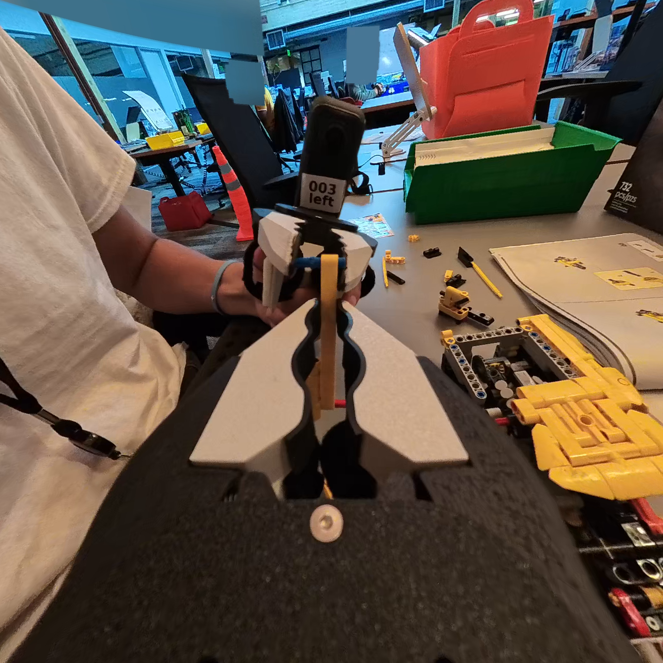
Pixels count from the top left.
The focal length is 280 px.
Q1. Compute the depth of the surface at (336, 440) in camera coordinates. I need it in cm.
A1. Its depth is about 21.9 centimetres.

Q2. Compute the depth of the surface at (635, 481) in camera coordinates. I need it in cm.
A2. Its depth is about 12.5 centimetres.

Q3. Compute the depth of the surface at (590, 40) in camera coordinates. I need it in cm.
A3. Its depth is about 271.3 centimetres.

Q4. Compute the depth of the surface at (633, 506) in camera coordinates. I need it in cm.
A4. Its depth is about 14.3 centimetres.

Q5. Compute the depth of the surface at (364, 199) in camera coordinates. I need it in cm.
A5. Its depth is about 68.6 centimetres.

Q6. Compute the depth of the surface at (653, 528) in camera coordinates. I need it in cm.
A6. Its depth is about 13.4 centimetres.

